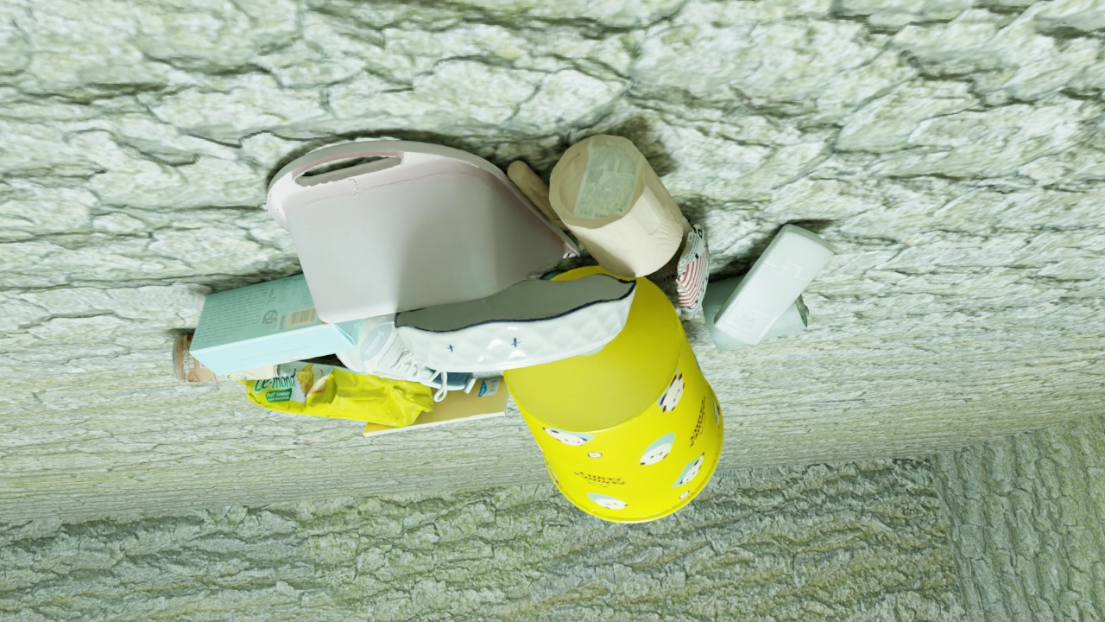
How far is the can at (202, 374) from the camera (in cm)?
96.0
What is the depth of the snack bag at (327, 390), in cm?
104.5
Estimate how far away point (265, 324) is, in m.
0.79
